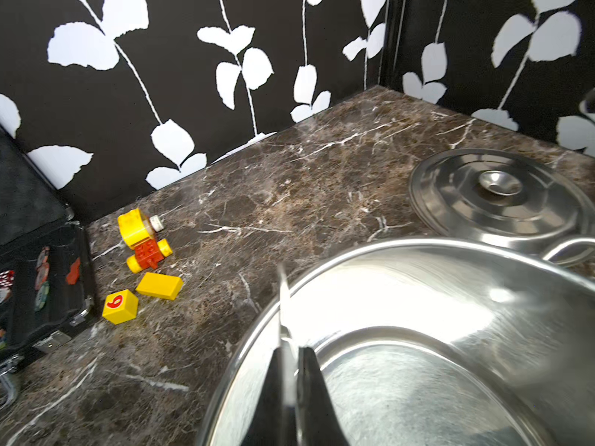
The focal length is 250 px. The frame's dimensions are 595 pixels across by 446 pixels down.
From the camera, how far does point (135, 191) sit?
518 millimetres

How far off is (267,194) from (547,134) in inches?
24.94

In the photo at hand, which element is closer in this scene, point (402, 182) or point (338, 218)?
point (338, 218)

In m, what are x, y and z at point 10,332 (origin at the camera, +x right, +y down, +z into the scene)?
(-0.369, 0.133, 0.321)

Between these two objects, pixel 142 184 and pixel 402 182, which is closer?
pixel 402 182

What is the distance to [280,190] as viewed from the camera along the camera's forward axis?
19.09 inches

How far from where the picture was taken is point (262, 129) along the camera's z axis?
630 millimetres

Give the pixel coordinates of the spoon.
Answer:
[283, 297]

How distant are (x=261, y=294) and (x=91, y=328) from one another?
233 mm

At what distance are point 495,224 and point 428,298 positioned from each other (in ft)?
0.899

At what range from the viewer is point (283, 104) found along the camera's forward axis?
630 mm

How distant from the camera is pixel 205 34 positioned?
45.8cm

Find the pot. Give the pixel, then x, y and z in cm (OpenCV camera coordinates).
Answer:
[400, 309], at (8.0, 6.3, 19.9)

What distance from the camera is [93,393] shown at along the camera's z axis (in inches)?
11.38

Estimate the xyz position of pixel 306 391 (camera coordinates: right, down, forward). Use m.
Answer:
(0.003, 0.044, 0.071)

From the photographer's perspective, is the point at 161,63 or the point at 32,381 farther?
the point at 161,63

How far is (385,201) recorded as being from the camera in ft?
1.443

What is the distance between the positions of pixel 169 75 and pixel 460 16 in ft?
2.190

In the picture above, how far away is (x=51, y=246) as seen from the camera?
409 millimetres
